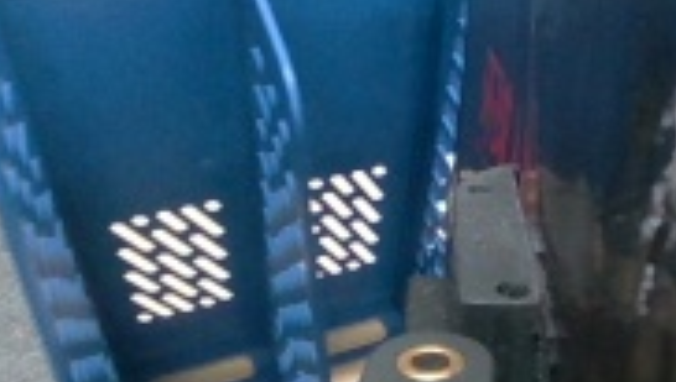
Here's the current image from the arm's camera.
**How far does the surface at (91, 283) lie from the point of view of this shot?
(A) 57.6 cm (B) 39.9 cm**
B

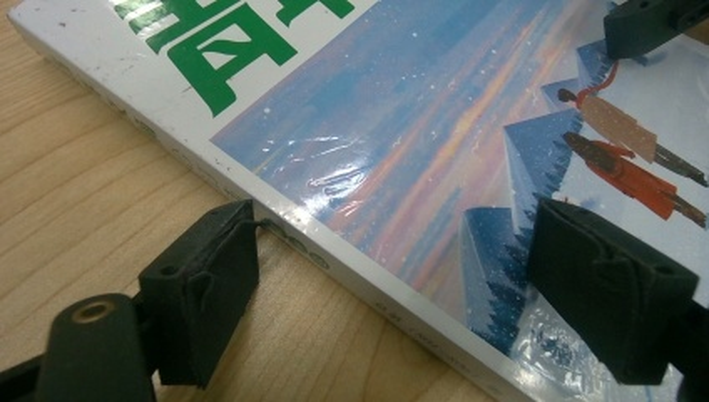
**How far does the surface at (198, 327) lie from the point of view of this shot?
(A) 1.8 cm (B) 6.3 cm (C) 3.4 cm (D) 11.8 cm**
B

